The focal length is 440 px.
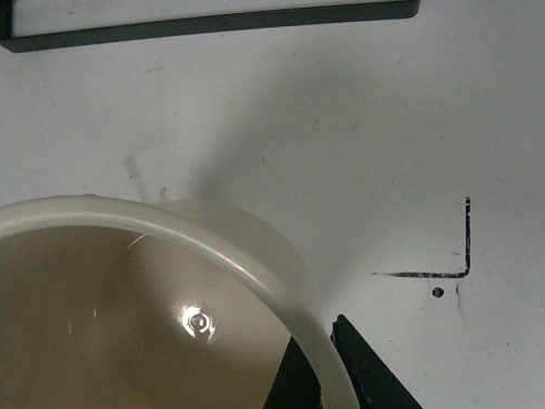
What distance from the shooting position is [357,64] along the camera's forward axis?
21.2cm

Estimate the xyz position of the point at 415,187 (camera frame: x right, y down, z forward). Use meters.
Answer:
(0.065, -0.008, 0.200)

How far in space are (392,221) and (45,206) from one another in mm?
160

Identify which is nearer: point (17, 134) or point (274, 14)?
point (274, 14)

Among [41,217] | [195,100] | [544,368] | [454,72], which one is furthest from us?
[195,100]

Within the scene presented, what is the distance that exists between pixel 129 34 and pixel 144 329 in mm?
157

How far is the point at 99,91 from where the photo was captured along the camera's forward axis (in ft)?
0.77

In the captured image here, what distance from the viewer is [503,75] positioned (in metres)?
0.20

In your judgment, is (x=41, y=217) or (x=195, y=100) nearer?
(x=41, y=217)

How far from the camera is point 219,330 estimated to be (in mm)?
159

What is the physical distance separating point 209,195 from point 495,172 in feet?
0.43

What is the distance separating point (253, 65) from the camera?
221 millimetres

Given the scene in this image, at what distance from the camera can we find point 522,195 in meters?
0.19

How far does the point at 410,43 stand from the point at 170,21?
118 mm

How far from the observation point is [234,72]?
22.3 centimetres

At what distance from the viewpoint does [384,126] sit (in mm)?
206

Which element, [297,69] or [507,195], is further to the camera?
[297,69]

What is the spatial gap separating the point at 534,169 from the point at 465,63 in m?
0.06

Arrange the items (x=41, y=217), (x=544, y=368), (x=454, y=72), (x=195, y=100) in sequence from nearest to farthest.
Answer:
1. (x=41, y=217)
2. (x=544, y=368)
3. (x=454, y=72)
4. (x=195, y=100)

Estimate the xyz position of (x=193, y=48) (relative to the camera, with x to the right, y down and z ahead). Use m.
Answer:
(-0.040, -0.080, 0.228)

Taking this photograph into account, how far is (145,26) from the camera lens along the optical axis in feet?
0.74

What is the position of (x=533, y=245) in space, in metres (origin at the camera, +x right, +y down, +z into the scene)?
(0.113, 0.018, 0.188)

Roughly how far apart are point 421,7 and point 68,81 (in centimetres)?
18.6
